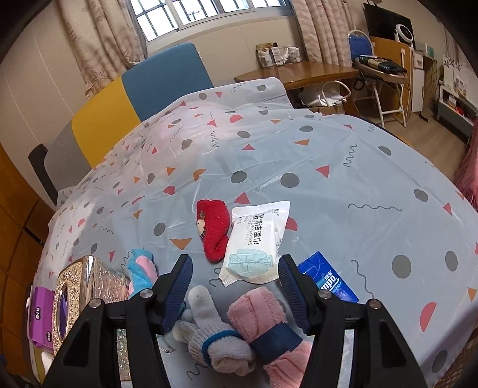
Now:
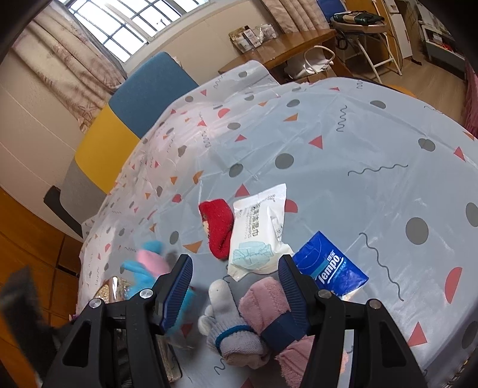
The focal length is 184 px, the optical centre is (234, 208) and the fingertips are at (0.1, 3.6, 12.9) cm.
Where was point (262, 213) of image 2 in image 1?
[265, 224]
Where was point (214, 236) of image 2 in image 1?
[211, 236]
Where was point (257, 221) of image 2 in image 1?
[260, 231]
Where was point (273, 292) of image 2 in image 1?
[269, 301]
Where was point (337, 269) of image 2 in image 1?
[333, 288]
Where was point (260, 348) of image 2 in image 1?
[250, 354]
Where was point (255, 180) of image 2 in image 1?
[258, 191]
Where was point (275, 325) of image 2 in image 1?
[270, 334]
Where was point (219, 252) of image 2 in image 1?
[213, 254]
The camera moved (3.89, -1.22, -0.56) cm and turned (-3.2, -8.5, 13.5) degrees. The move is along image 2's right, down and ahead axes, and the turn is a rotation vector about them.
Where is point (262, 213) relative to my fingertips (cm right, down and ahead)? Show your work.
In image 1: (265, 224)
Lens distortion: small
With the camera's turn undone = (265, 224) rotated by (3.2, 8.5, -13.5) degrees = (295, 203)
Shift in x = 295 − 262 = 33 px
Pixels from centre = 295 − 234 = 61 px
Depth = (focal length × move right − pixels from centre × move ahead) / shift = (184 × 3.89 − 61 × (-0.56)) / 33 = (715.76 − (-34.16)) / 33 = 749.92 / 33 = 22.7 cm
Right of the camera = (x − centre x) × depth / focal length = (262 − 234) × 22.7 / 184 = 3.5 cm
Down from the camera = (y − centre y) × depth / focal length = (213 − 208) × 22.7 / 184 = 0.6 cm
From the fingertips = (right, down, depth) − fingertips = (3.5, 0.6, 22.7) − (0.1, 3.6, 12.9) = (3.4, -3.0, 9.8) cm
Is that point where the fingertips would close? no
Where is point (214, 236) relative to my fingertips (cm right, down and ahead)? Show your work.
In image 1: (211, 236)
Lens distortion: small
With the camera's turn undone = (211, 236) rotated by (3.2, 8.5, -13.5) degrees = (244, 227)
Shift in x = 244 − 214 = 30 px
Pixels from centre = 244 − 234 = 10 px
Depth = (focal length × move right − pixels from centre × move ahead) / shift = (184 × 3.89 − 10 × (-0.56)) / 30 = (715.76 − (-5.6)) / 30 = 721.36 / 30 = 24.0 cm
Right of the camera = (x − centre x) × depth / focal length = (214 − 234) × 24.0 / 184 = -2.6 cm
Down from the camera = (y − centre y) × depth / focal length = (236 − 208) × 24.0 / 184 = 3.7 cm
From the fingertips = (right, down, depth) − fingertips = (-2.6, 3.7, 24.0) − (0.1, 3.6, 12.9) = (-2.7, 0.1, 11.1) cm
Is that point where the fingertips would close? no
